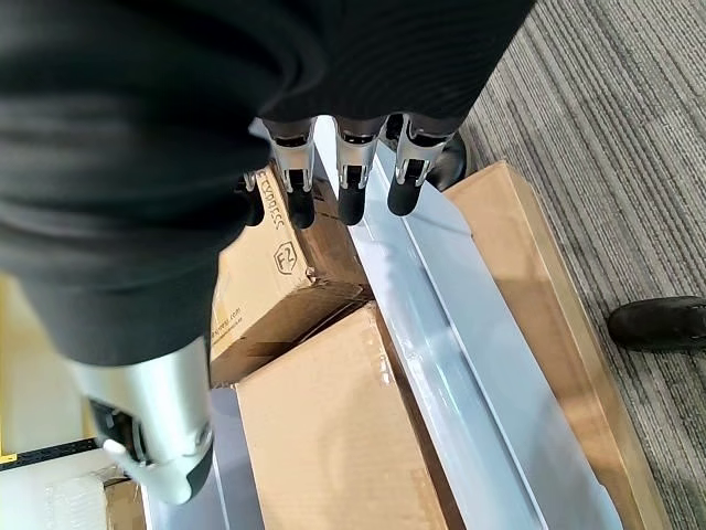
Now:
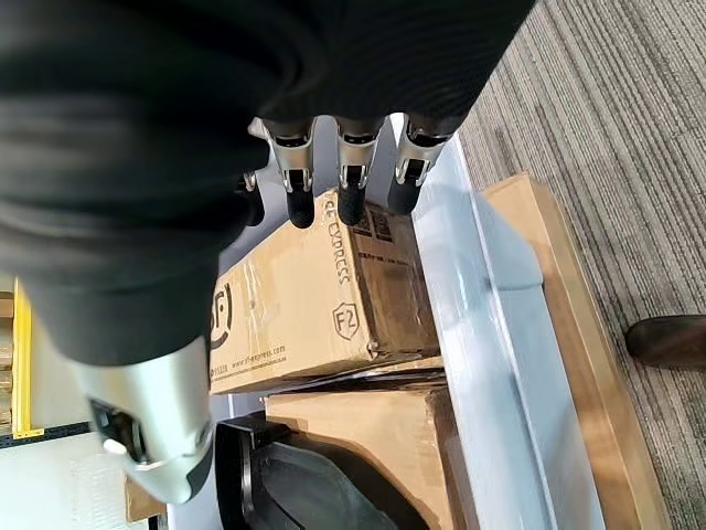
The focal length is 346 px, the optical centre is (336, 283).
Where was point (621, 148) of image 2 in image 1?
[592, 138]
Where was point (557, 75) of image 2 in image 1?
[527, 71]
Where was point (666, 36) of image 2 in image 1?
[629, 29]
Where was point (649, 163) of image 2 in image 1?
[619, 152]
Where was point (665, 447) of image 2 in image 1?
[653, 430]
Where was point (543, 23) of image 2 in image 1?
hidden
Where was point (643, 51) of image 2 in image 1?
[607, 44]
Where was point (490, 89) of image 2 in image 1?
hidden
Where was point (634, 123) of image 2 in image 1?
[603, 113]
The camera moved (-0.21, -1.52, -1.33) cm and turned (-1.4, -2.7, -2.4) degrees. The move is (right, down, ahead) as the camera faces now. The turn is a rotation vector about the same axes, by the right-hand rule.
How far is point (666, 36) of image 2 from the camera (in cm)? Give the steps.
Match in image 1: (629, 29)
Lens distortion: too large to triangulate
Estimated depth ≈ 52.9 cm
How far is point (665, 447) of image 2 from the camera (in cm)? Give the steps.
Match in image 1: (653, 430)
Lens distortion: small
With the camera's turn undone = (653, 430) rotated by (1.4, 2.7, 2.4) degrees = (674, 440)
Disparity in x = 674 - 665 = 9 px, too small to triangulate
Estimated depth ≈ 47.9 cm
